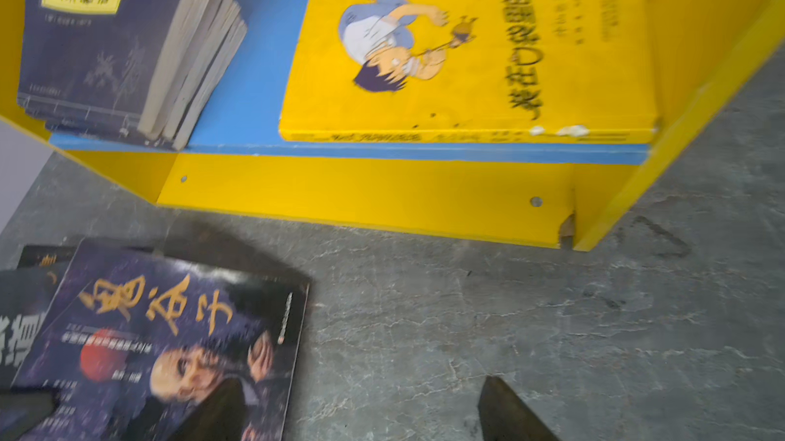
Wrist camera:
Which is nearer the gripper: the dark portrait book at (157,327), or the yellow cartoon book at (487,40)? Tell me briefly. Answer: Nearer: the yellow cartoon book
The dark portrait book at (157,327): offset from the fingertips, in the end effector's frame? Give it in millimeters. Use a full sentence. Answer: Shift 181 millimetres to the left, 138 millimetres down and 162 millimetres forward.
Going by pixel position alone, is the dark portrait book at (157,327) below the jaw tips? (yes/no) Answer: No.
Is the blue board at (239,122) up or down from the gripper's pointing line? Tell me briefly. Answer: The gripper should go up.
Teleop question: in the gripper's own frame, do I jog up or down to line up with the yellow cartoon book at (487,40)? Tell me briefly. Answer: It's up in the gripper's frame.
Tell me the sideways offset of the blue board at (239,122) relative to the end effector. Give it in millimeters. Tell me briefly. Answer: Best guess: 91 millimetres to the left.
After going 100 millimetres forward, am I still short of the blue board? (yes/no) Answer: Yes
